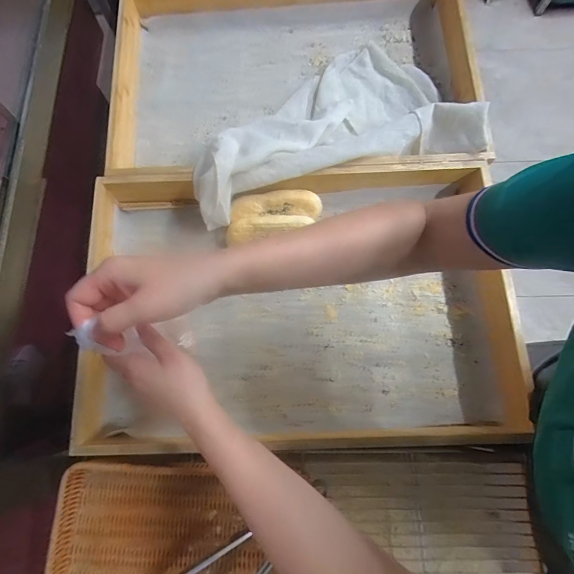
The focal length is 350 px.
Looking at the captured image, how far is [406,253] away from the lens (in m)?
0.341

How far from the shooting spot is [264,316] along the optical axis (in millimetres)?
561

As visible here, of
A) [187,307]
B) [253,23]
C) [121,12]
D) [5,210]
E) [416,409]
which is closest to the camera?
[187,307]

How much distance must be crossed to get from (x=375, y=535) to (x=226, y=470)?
27.8 cm

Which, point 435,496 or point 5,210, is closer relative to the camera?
point 5,210

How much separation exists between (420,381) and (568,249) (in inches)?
12.57

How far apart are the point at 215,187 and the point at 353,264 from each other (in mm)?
257

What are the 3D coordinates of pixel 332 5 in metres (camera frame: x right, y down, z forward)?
(0.088, -0.552, 0.705)

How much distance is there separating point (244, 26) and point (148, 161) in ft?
1.207

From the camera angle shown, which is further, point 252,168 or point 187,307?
point 252,168

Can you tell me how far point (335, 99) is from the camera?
25.39 inches

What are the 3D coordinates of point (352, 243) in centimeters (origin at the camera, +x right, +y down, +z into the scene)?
(5.9, -3.9, 32.2)

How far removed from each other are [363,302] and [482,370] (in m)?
0.205

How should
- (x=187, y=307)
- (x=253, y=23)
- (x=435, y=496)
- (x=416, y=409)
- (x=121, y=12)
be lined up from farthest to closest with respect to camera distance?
(x=253, y=23), (x=121, y=12), (x=416, y=409), (x=435, y=496), (x=187, y=307)

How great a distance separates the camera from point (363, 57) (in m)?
0.691

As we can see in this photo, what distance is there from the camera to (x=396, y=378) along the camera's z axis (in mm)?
539

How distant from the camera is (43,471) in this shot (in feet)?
1.333

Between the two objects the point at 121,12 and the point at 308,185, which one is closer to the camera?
the point at 308,185

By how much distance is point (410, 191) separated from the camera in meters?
0.587

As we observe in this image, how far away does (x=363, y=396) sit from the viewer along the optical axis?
20.84 inches

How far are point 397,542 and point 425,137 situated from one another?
1.897ft

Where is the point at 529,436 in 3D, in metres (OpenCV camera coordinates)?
(0.301, 0.187, 0.445)

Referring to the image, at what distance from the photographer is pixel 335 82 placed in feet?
2.162
